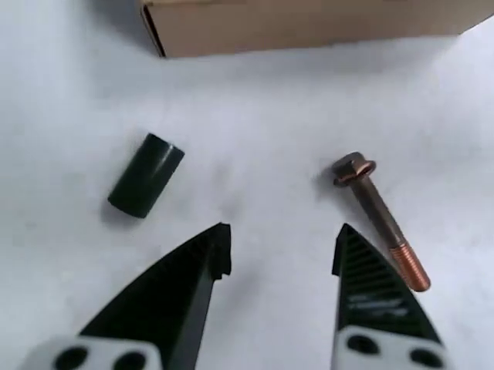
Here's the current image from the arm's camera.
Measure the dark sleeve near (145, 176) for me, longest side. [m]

Approximately 0.035 meters.

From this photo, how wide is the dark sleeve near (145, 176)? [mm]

Approximately 19 millimeters.

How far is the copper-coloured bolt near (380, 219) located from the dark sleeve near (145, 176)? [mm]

Approximately 110 millimeters.

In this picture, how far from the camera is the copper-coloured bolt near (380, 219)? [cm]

Approximately 16.5 centimeters.

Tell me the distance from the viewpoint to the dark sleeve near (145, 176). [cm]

Approximately 14.8 centimeters.

